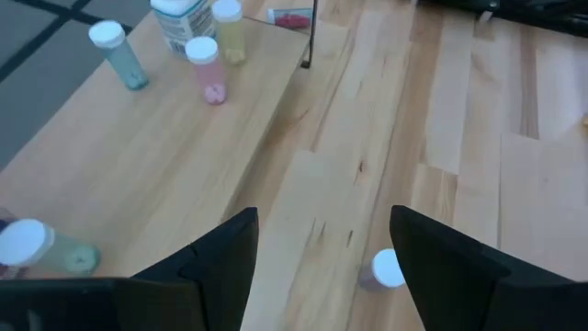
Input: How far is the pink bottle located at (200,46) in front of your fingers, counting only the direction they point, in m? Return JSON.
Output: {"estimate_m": 0.168}
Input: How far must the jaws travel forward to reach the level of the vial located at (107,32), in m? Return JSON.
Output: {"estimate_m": 0.176}
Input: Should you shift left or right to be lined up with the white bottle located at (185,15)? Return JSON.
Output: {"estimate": "left"}
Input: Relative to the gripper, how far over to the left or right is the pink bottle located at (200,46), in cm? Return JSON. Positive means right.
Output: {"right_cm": -9.1}
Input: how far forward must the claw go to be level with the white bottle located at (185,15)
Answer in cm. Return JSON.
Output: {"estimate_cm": 21.3}
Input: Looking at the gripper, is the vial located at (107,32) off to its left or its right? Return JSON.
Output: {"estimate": "left"}
